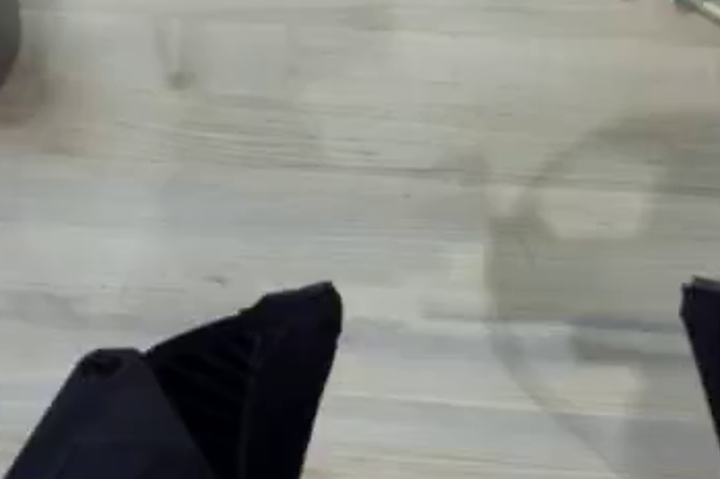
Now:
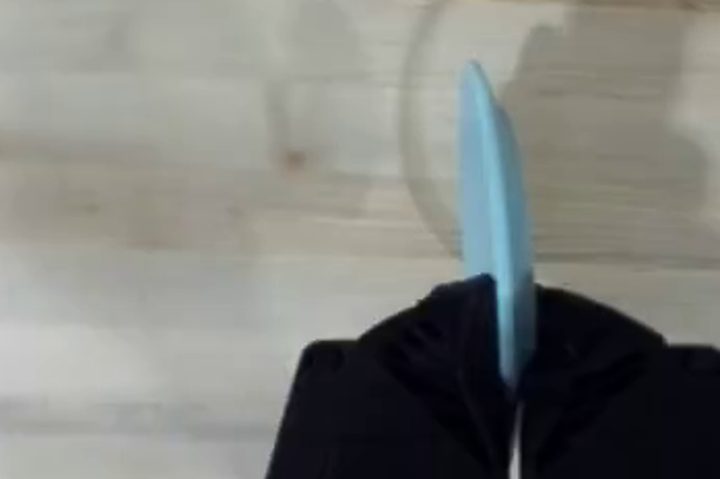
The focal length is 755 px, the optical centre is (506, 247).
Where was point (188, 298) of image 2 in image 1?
[80, 200]
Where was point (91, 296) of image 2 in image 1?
[2, 196]
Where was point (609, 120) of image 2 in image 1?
[430, 52]
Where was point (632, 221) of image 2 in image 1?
[451, 141]
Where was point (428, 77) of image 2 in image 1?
[281, 14]
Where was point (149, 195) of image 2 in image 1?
[55, 110]
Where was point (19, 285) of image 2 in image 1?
out of view
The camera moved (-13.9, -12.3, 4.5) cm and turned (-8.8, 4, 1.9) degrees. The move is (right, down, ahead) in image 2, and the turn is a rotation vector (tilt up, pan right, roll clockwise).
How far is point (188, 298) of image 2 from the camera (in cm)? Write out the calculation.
Match in image 1: (80, 200)
Lens distortion: small
Without the rotation = (80, 200) rotated by (8.8, -4, -1.9) degrees = (-6, 93)
Disparity in y = 93 − 298 = -205 px
Pixels from centre = 93 − 247 = -154 px
Depth = (focal length × move down − pixels from centre × move ahead) ÷ disparity = (755 × (-12.3) − (-154) × 4.5) ÷ (-205) = (-9286.5 − (-693)) ÷ (-205) = -8593.5 ÷ (-205) = 41.9 cm
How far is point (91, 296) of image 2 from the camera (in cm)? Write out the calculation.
Match in image 1: (2, 196)
Lens distortion: small
Without the rotation = (2, 196) rotated by (8.8, -4, -1.9) degrees = (-94, 91)
Disparity in y = 91 − 296 = -205 px
Pixels from centre = 91 − 247 = -156 px
Depth = (focal length × move down − pixels from centre × move ahead) ÷ disparity = (755 × (-12.3) − (-156) × 4.5) ÷ (-205) = (-9286.5 − (-702)) ÷ (-205) = -8584.5 ÷ (-205) = 41.9 cm
